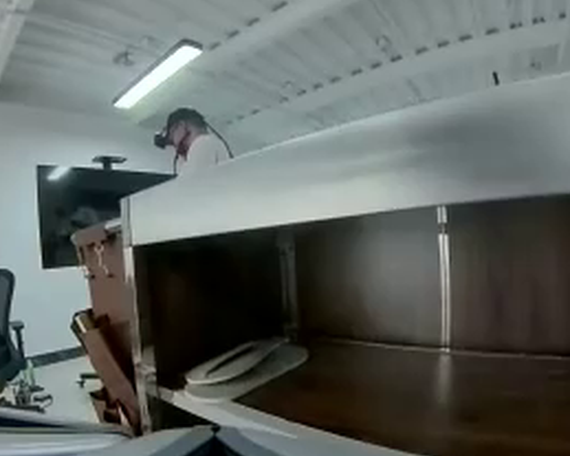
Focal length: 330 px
quick check: the spot at [89, 14] or the spot at [238, 360] closer to cam? Answer in JSON.

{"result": "spot at [238, 360]"}

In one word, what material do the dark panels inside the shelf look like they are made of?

wood

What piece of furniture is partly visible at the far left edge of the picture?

an office chair

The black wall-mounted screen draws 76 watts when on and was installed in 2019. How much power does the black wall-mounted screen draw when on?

76 watts

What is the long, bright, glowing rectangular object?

a ceiling light

How much distance separates the camera from the steel-framed dark wooden shelf at [516, 393]? Report lengths in m. Answer in JSON.

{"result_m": 0.4}

